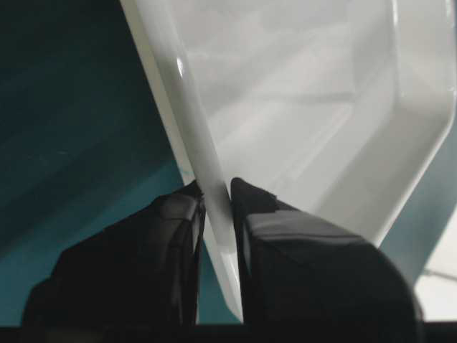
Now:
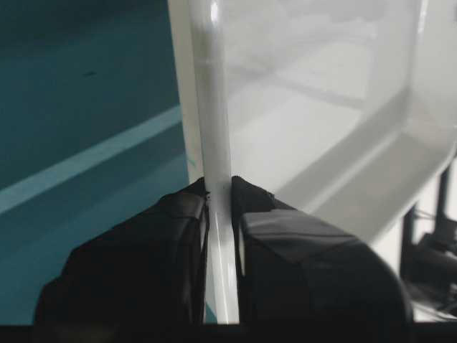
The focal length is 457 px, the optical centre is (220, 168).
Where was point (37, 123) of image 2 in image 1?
[106, 201]
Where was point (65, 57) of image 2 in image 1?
[124, 105]
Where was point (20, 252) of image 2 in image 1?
out of view
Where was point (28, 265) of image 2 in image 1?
out of view
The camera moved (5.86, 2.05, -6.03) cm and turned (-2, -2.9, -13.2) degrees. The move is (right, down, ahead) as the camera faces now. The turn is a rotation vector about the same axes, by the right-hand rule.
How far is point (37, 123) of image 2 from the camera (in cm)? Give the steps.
In image 1: (106, 201)
Lens distortion: small
Corrected for the turn = (106, 201) rotated by (2, 2.9, 13.2) degrees = (128, 161)
Disparity in x = 128 − 37 = 91 px
Pixels from centre = 128 − 220 = -92 px
Depth = (focal length × move right − pixels from centre × move ahead) ÷ disparity = (457 × 5.86 − (-92) × (-6.03)) ÷ 91 = (2678.02 − 554.76) ÷ 91 = 2123.26 ÷ 91 = 23.3 cm
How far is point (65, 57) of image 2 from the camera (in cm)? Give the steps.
In image 1: (124, 105)
Lens distortion: small
Corrected for the turn = (124, 105) rotated by (2, 2.9, 13.2) degrees = (166, 72)
Disparity in x = 166 − 65 = 101 px
Pixels from centre = 166 − 220 = -54 px
Depth = (focal length × move right − pixels from centre × move ahead) ÷ disparity = (457 × 5.86 − (-54) × (-6.03)) ÷ 101 = (2678.02 − 325.62) ÷ 101 = 2352.4 ÷ 101 = 23.3 cm
